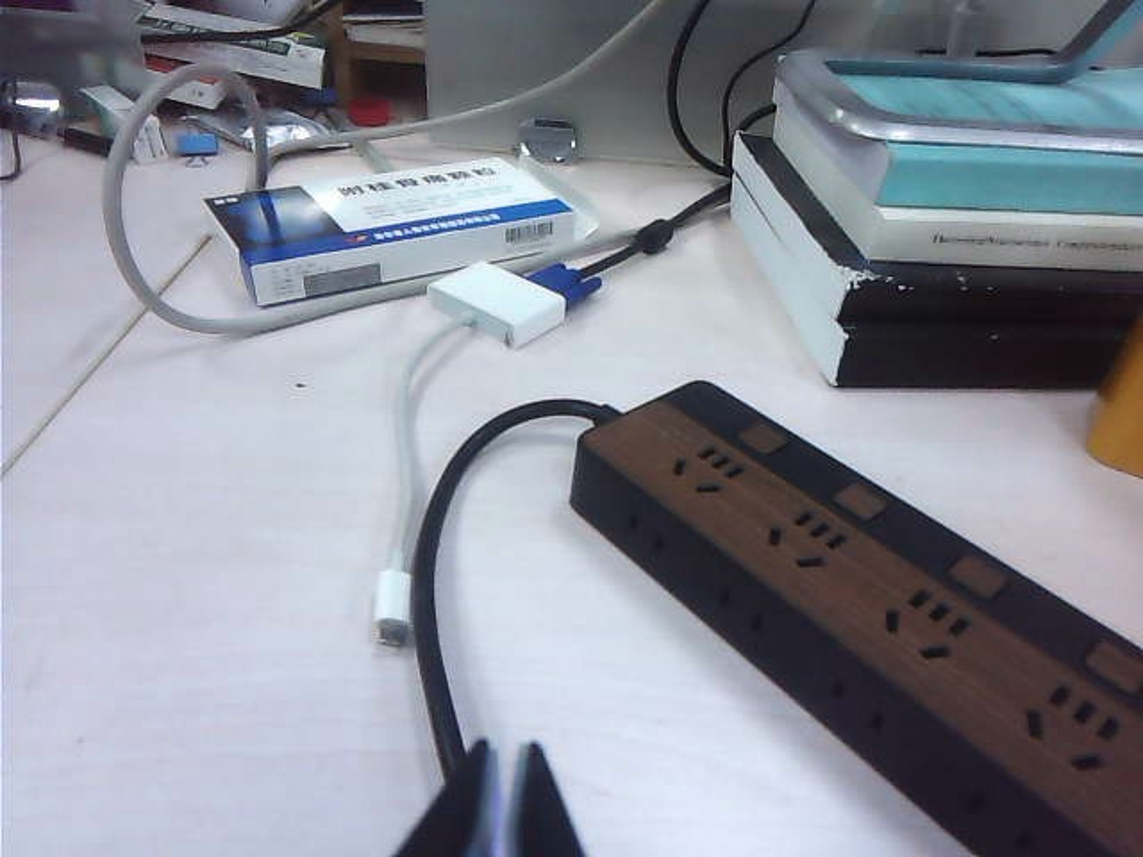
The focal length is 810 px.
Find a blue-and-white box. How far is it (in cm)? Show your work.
Position in the image: (402, 224)
Edge pixels: (239, 252), (572, 204)
Apparent span = √((572 - 239)² + (252 - 204)²) = 336 px
Real span ≈ 18.9 cm
Distance = focal length × real span / apparent span = 810 × 18.9 / 336 = 45.6 cm
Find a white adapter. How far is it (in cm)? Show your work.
Position in the image: (499, 300)
Edge pixels: (445, 276), (552, 329)
Apparent span = √((552 - 445)² + (329 - 276)²) = 119 px
Real span ≈ 6.3 cm
Distance = focal length × real span / apparent span = 810 × 6.3 / 119 = 42.9 cm
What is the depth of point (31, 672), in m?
0.24
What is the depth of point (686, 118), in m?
0.59
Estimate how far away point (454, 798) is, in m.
0.08
